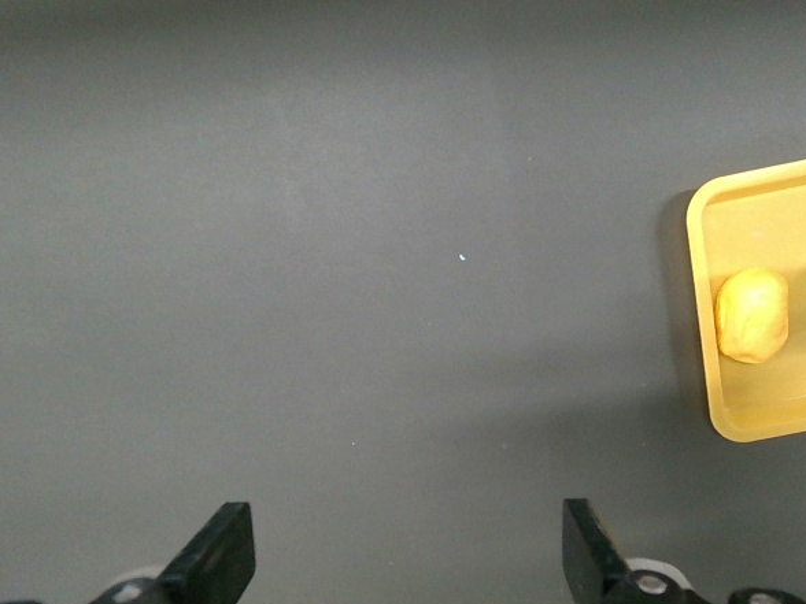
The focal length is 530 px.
### Determine the lateral and vertical displacement of the end effector required to align it with the potato in the gripper's frame. Answer in millimetres. Roughly is fine. Don't use digits.
two hundred ninety-six millimetres to the right and sixty-eight millimetres up

### what depth is the potato at
Answer in millimetres. Roughly is fine. Don't use digits.
four hundred eighty-four millimetres

